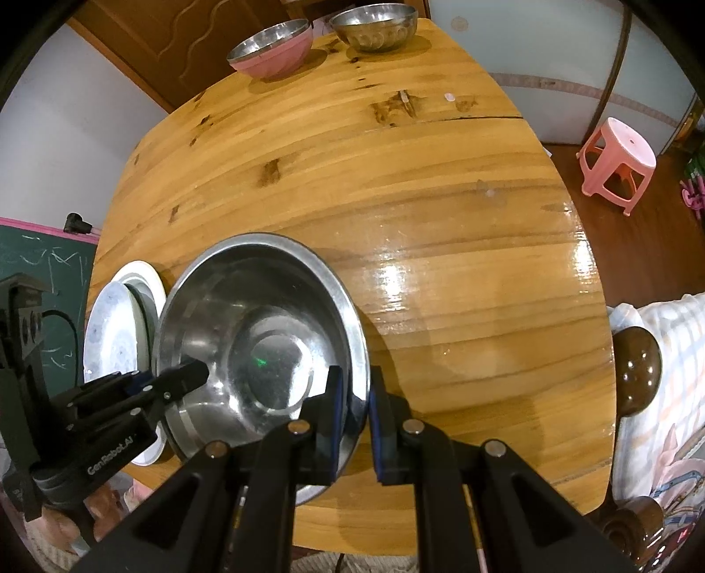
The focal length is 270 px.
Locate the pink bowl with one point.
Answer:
(271, 48)

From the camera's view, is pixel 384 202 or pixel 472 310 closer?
pixel 472 310

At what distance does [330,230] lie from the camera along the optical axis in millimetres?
185

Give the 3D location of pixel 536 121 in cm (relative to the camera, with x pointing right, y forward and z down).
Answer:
(72.4, 69.3, -71.9)

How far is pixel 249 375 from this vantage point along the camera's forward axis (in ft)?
0.560

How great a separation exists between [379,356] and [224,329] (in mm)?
107

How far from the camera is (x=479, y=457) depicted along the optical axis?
65mm

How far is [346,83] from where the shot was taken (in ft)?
0.737

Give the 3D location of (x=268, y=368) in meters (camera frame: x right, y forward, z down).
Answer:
(-0.056, 0.169, 0.043)

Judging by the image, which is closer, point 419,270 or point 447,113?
point 419,270

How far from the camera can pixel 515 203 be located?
0.501 ft

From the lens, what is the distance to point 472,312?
0.148 m

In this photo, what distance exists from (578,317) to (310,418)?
0.167 meters

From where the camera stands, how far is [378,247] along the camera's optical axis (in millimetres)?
172

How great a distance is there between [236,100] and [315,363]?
1.255 feet

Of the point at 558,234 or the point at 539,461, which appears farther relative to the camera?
the point at 558,234

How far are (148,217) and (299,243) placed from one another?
30.2cm

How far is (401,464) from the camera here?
67mm
